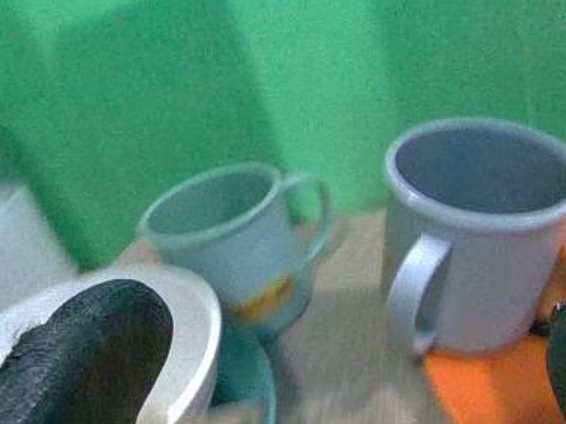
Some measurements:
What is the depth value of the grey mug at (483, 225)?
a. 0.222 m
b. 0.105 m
a.
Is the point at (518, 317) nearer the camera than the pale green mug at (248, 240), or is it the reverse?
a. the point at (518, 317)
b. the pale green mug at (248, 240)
a.
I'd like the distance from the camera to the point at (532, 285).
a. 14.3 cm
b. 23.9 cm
b.
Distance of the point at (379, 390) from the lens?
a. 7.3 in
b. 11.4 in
b.
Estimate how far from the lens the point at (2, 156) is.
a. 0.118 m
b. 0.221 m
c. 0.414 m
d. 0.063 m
c.
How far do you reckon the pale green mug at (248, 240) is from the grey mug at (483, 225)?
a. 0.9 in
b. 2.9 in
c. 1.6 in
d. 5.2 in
d.
